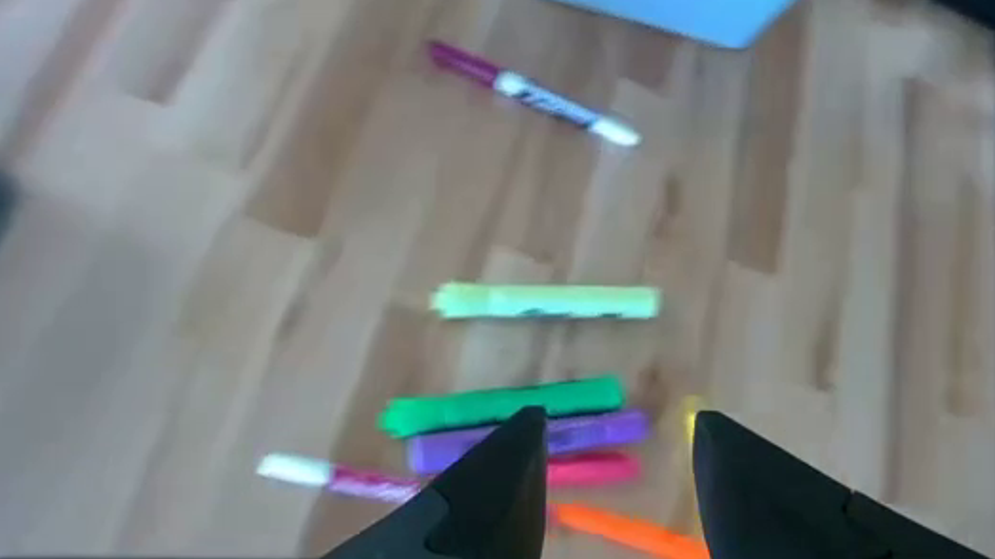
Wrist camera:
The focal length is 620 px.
> If I nudge the orange marker seen at [676, 548] away from the pale green marker seen at [465, 301], which way does it travel in the photo, right or left?
Right
> Horizontally speaking, is the pale green marker seen at [465, 301] between the orange marker seen at [676, 548] and the right edge of the image?
No
